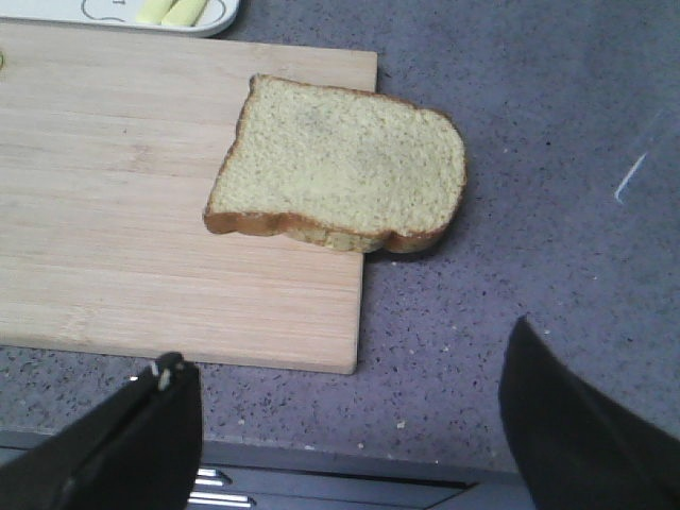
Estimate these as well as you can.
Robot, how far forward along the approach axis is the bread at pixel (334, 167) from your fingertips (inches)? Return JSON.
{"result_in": 8.0}
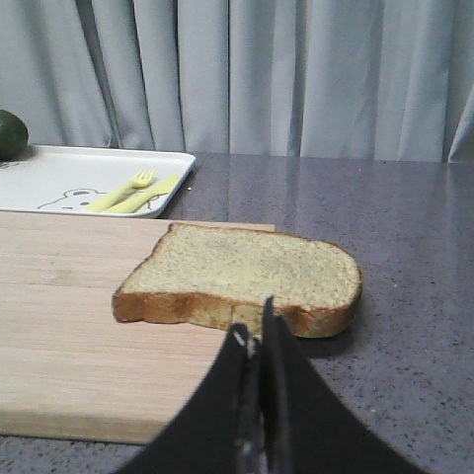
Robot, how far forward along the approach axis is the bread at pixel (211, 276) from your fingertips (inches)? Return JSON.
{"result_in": 6.7}
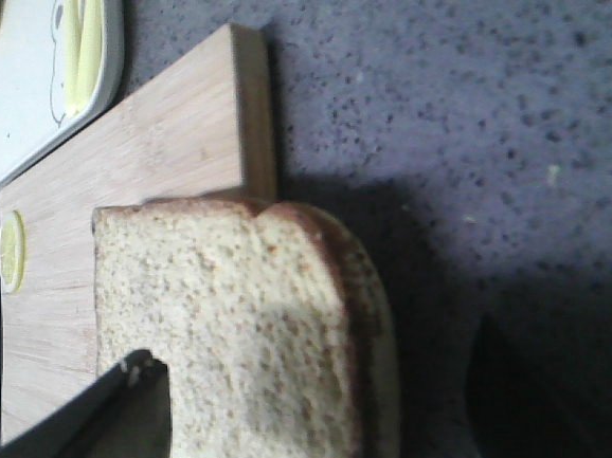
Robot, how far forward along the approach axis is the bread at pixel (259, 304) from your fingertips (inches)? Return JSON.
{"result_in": 1.1}
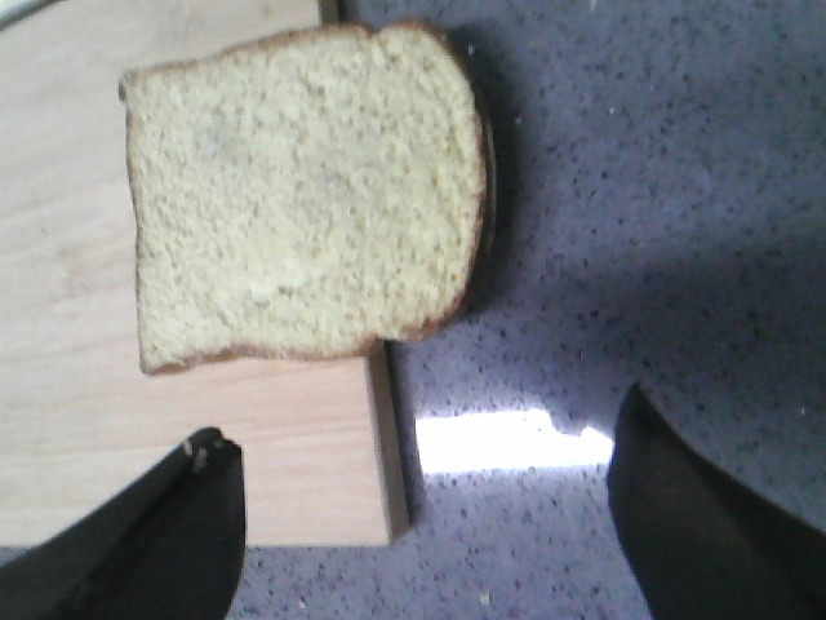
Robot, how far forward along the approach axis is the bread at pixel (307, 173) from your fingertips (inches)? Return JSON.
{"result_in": 4.8}
